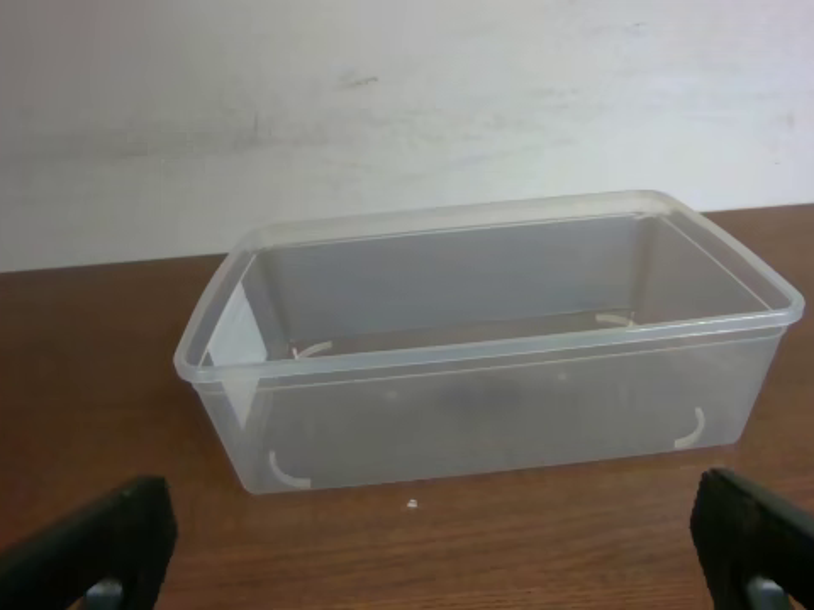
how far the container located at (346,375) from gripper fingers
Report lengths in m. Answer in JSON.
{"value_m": 0.181}
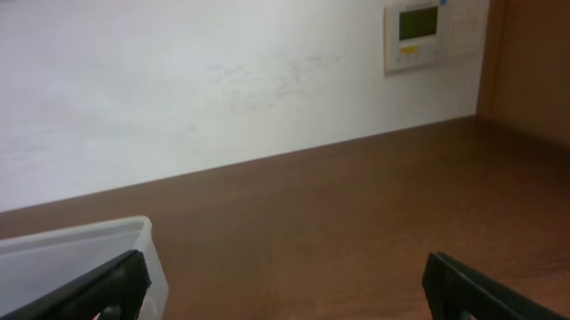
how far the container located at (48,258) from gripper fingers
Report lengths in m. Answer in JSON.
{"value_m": 0.340}
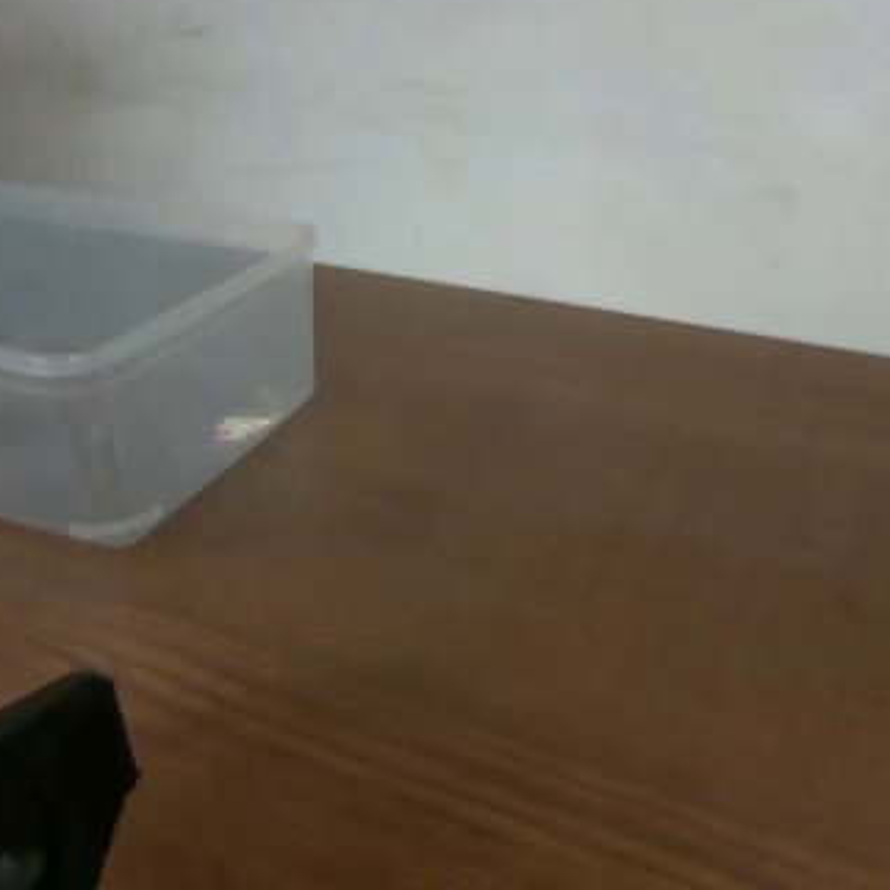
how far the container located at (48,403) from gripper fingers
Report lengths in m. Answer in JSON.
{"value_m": 0.334}
